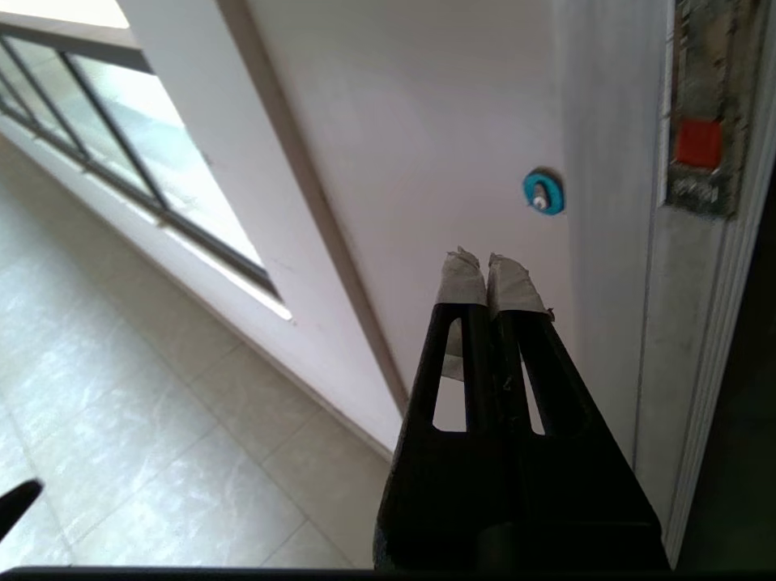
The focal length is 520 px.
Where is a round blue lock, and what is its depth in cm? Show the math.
Pixel: (543, 187)
Edges: (540, 167), (545, 214)
Apparent size = √((545 − 540)² + (214 − 167)²) = 47 px
True size ≈ 4.9 cm
Distance from the camera = focal length × true size ÷ apparent size = 520 × 4.9 ÷ 47 = 54.2 cm
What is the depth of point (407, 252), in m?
0.790
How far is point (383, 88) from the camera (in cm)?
59.4
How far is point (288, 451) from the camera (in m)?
1.808
